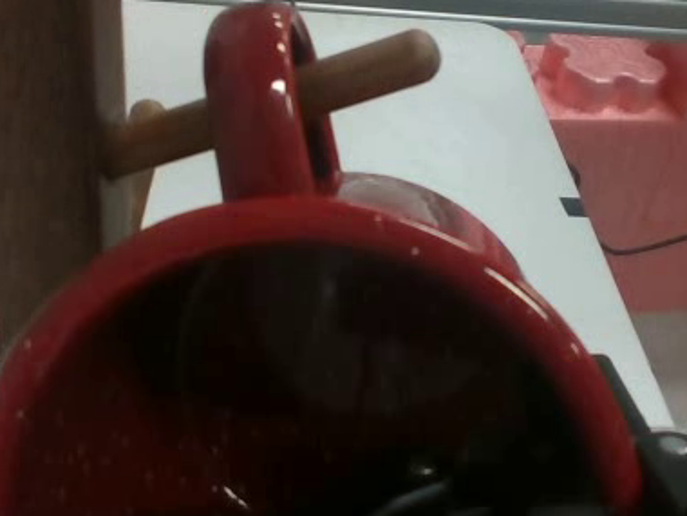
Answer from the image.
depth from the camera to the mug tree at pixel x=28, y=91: 17.6 cm
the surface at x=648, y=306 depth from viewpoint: 139.0 cm
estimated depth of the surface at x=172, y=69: 69.8 cm
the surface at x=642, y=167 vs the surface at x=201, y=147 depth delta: 102.1 cm
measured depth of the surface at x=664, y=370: 133.5 cm
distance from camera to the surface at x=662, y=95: 118.0 cm
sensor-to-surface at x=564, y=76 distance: 115.4 cm
